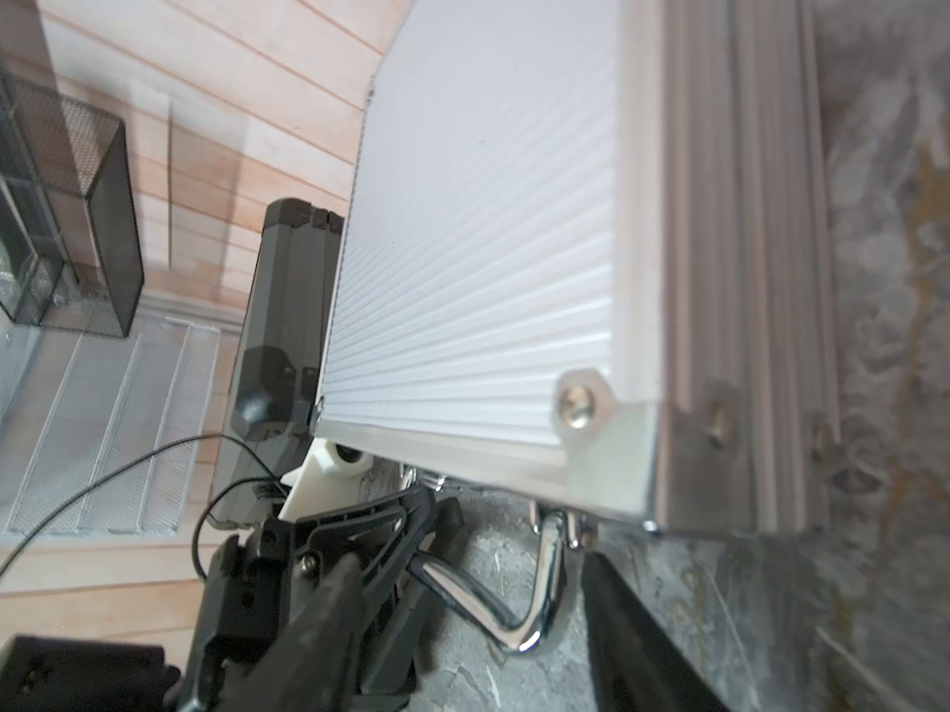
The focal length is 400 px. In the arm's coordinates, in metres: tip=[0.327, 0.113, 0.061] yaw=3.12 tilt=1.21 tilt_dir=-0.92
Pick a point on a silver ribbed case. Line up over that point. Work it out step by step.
Silver ribbed case: at (485, 247)
Spot straight below the gripper: (478, 578)
Offset right in the image ≈ 0.026 m
Offset up in the image ≈ 0.067 m
Image right, in the arm's axes = (cos(yaw), sin(yaw)) = (cos(3.12), sin(3.12)) = (-1.000, 0.022)
Image up, in the arm's axes = (-sin(yaw), cos(yaw)) = (-0.022, -1.000)
Move = offset right · image right + offset up · image up = 0.026 · (-1.000, 0.022) + 0.067 · (-0.022, -1.000) = (-0.027, -0.066) m
Target = tip + move = (0.327, 0.113) + (-0.027, -0.066) = (0.300, 0.047) m
Distance to move = √((-0.027)² + (-0.066)²) = 0.071 m
Lined up to begin with (within 0.02 m)? 0.071 ≥ 0.02, so no
